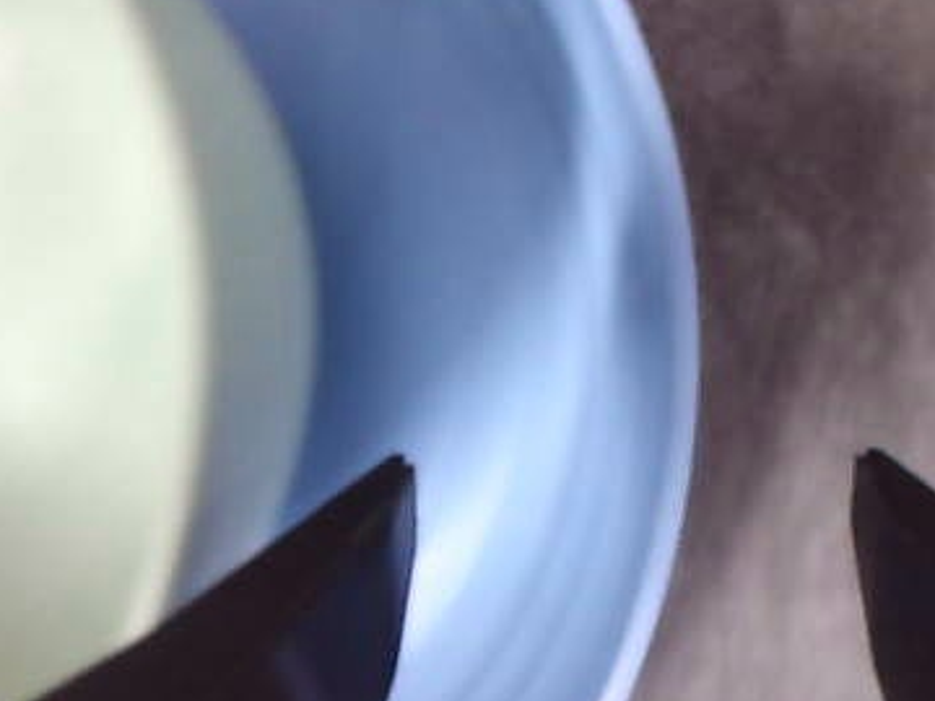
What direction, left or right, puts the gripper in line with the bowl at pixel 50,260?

left

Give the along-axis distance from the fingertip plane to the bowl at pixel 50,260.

6.4 cm

